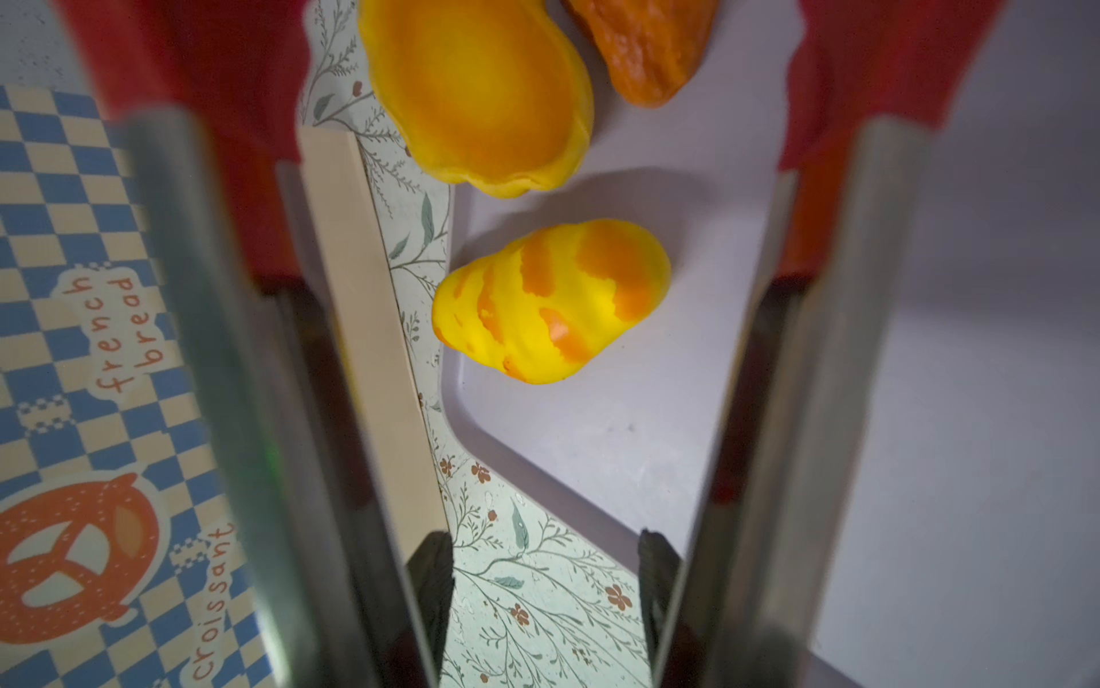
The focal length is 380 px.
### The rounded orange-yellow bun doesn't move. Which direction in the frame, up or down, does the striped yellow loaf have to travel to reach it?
Up

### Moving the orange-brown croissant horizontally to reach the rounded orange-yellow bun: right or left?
Left

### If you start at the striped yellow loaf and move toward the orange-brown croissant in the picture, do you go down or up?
Up

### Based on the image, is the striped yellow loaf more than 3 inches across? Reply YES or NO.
NO

